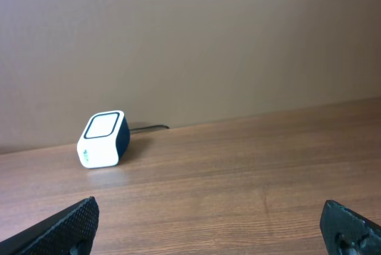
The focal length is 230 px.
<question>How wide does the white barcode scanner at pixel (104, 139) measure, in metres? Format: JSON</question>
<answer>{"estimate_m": 0.110}</answer>
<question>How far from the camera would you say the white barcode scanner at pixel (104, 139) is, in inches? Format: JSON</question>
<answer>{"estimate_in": 19.4}</answer>
